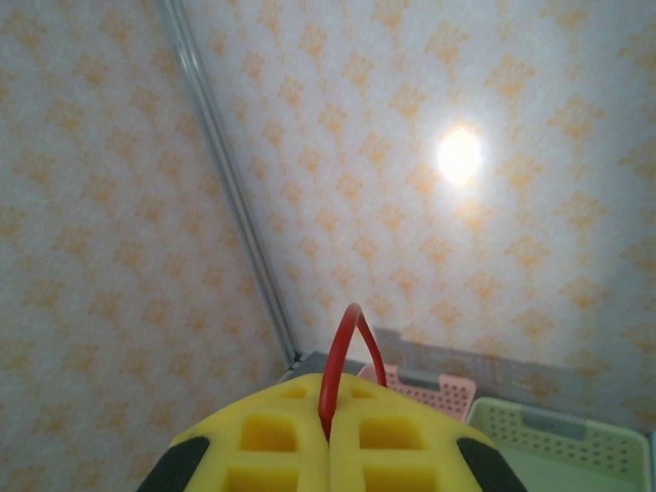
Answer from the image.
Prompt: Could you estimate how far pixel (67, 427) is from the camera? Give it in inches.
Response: 25.2 in.

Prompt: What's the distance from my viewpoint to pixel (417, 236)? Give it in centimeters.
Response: 68.3 cm.

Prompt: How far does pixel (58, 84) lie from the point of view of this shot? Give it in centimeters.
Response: 62.7 cm.

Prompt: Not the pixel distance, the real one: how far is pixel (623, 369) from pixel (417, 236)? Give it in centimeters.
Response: 35.5 cm.

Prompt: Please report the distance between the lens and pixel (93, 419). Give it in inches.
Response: 26.4 in.

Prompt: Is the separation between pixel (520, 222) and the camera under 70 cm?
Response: Yes.

